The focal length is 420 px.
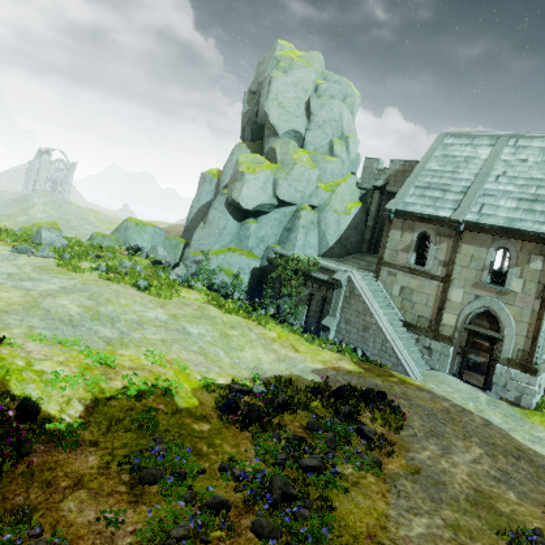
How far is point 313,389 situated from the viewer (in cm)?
1431

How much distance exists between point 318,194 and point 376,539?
2205 centimetres

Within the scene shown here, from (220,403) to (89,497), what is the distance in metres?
4.80

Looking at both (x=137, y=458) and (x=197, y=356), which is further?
(x=197, y=356)

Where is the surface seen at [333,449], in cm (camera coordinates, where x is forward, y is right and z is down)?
(1129, 161, 447)

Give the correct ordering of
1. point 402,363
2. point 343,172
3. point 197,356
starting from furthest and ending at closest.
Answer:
point 343,172, point 402,363, point 197,356

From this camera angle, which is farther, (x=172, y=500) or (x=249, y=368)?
(x=249, y=368)

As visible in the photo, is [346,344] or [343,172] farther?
[343,172]

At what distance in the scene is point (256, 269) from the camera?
27.9 metres

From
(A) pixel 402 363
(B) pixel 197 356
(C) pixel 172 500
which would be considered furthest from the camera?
(A) pixel 402 363

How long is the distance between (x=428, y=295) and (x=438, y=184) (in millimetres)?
6317

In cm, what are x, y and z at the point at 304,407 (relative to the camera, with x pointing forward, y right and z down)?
(1335, 103, 405)

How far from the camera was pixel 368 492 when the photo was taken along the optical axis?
990 centimetres

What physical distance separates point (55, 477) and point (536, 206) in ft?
67.5

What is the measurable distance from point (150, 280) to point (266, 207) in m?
10.3

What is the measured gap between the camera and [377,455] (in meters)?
11.6

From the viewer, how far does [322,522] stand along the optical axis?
27.9 ft

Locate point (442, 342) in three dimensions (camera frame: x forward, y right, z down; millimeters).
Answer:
(20551, 8406, 3332)

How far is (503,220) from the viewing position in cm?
1889

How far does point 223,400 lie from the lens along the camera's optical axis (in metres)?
12.5

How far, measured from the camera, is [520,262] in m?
18.4

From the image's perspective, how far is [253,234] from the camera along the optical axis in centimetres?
2794

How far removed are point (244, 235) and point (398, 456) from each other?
18.6 meters
